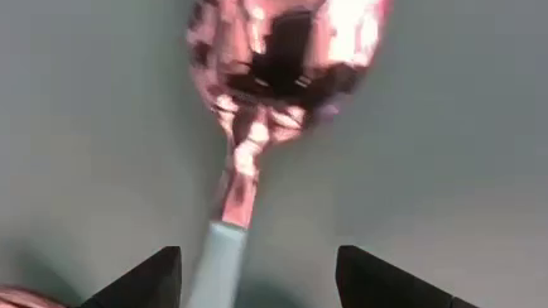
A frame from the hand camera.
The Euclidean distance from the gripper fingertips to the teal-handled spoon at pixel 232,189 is 23 mm.
